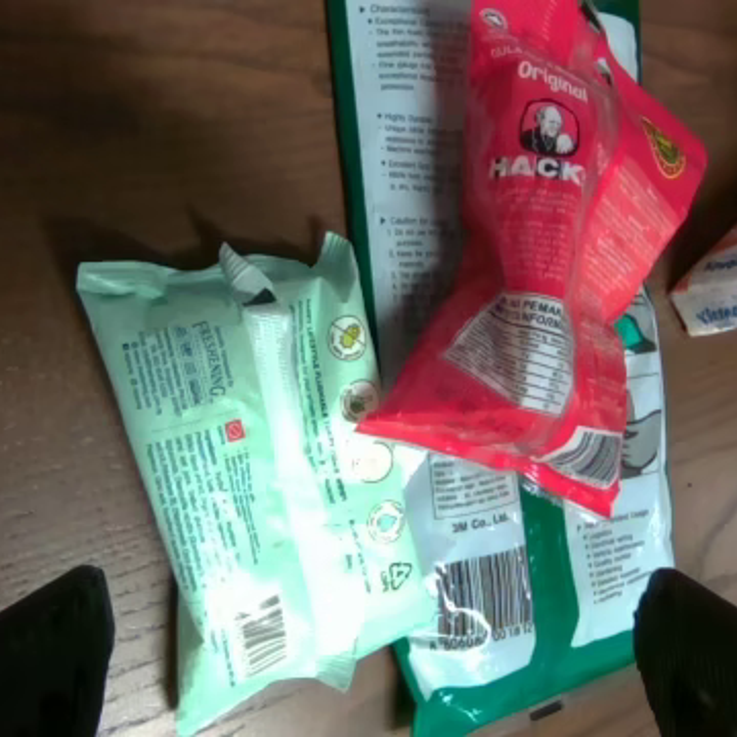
**Seen in this image, does the packet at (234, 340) lie right or left of the gripper?**
left

**is the red snack bag at (584, 162) on the right or left of the robot hand in this shot?**
right

**When the red snack bag at (584, 162) is moved to the packet, is the motion up or down in the image?**
down

**With a forward move of 5 cm, do the fingertips end up beyond where they'd be level with the red snack bag at (584, 162)? Yes or no?**
no

